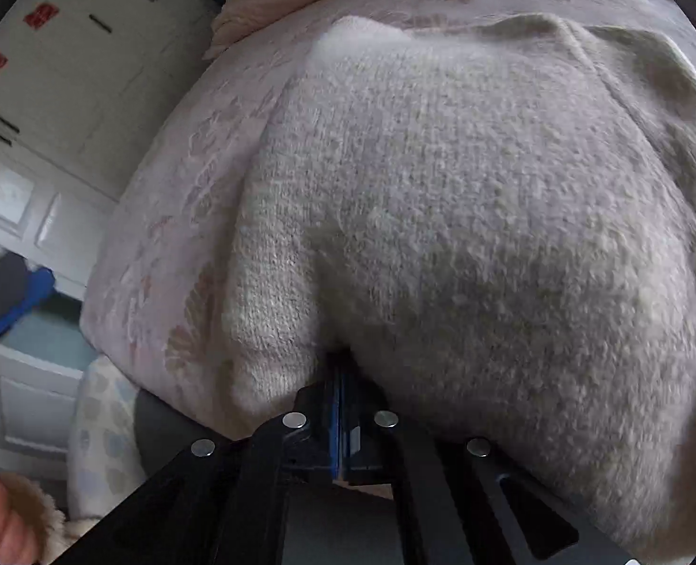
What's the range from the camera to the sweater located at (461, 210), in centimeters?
7.6
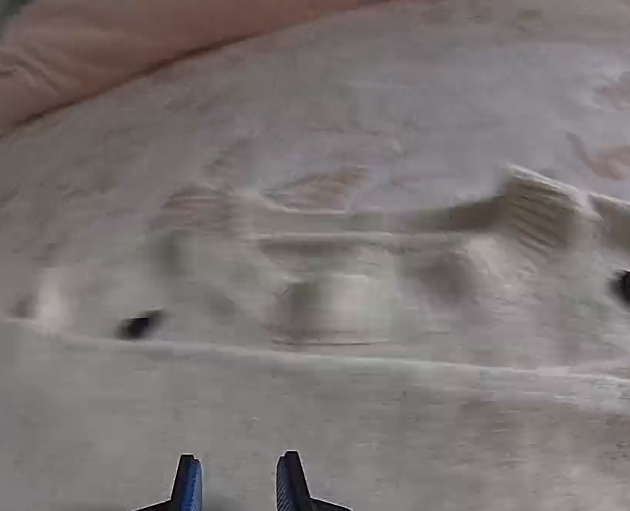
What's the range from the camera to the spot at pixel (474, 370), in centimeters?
16.9
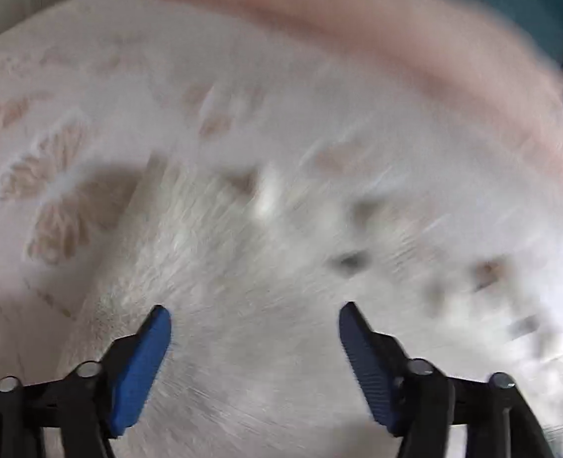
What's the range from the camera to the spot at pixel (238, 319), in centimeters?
16.6
